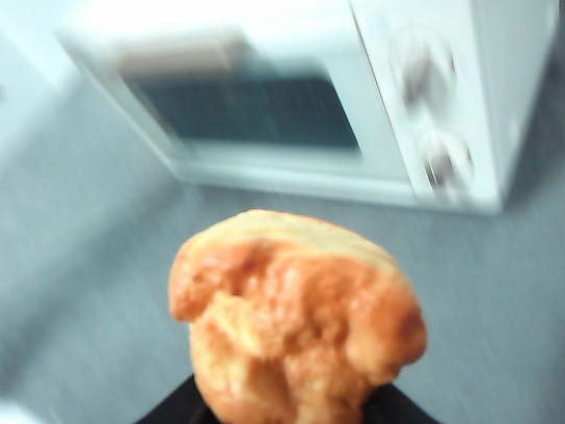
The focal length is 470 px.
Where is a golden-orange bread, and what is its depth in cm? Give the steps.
Position in the image: (297, 326)
Edges: (174, 261), (374, 387)
Size in the image = √((374 - 174)² + (387 - 261)²) = 236 px
True size ≈ 4.4 cm
Distance = focal length × true size / size in the image = 470 × 4.4 / 236 = 8.8 cm
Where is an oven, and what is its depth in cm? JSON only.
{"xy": [359, 94], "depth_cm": 31.3}
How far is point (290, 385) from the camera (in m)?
0.08
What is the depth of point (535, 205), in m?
0.37
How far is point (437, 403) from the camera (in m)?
0.32
